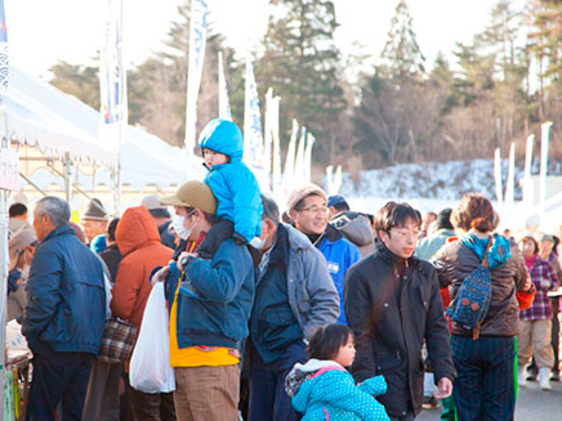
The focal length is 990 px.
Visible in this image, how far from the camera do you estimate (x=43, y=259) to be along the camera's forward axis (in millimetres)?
6095

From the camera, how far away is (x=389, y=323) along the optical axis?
5.10 meters

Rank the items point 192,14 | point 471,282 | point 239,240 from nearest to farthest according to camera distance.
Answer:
point 239,240
point 471,282
point 192,14

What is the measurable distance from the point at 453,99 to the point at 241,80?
17.1m

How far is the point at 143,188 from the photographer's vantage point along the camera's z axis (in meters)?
14.1

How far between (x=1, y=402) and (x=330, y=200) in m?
3.15

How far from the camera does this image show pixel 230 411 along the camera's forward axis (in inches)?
195

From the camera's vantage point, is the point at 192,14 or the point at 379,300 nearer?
the point at 379,300

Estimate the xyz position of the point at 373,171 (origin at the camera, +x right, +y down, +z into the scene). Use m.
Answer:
(7.28, -3.05, 78.96)

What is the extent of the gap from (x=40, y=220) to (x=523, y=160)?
248ft

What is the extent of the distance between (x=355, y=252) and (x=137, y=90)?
74489mm

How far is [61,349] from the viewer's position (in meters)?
6.11

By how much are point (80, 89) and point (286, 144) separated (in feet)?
53.4

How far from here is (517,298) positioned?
633cm

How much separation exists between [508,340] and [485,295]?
1.18 ft

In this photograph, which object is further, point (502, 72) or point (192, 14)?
point (502, 72)

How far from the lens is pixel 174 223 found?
16.8ft

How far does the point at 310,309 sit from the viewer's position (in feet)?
17.3

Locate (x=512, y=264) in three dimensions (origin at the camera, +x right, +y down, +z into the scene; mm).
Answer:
(1419, 333, 6160)

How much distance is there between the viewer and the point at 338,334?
4.68m

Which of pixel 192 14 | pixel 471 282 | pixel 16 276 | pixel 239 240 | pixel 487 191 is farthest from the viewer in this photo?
pixel 487 191

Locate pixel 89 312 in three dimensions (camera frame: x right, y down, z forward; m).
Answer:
(-1.21, 0.64, 6.20)

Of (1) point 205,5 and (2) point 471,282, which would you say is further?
(1) point 205,5
